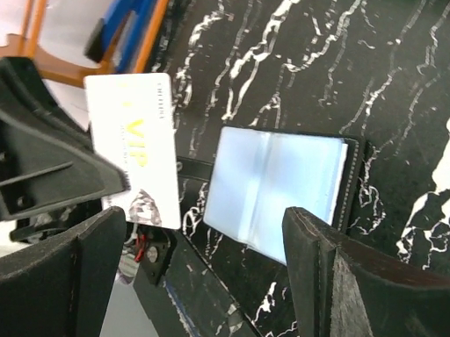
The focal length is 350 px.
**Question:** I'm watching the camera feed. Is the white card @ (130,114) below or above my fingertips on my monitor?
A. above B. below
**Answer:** A

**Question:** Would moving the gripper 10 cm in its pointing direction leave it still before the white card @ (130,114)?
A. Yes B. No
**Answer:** B

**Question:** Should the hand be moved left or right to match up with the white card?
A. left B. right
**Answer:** A

